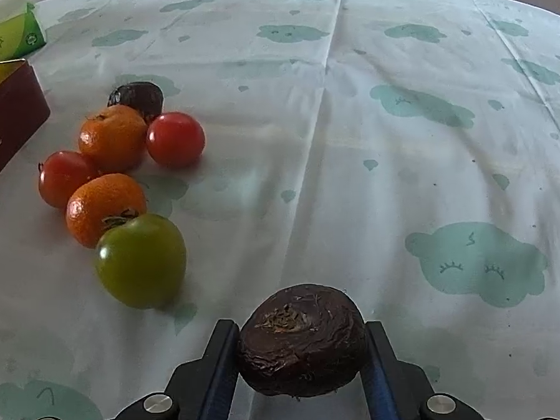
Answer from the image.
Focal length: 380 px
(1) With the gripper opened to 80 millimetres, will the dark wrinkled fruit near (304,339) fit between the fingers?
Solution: Yep.
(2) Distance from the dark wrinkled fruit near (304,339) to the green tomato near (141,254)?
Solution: Approx. 69 millimetres.
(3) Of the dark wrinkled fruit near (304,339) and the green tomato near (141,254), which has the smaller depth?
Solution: The dark wrinkled fruit.
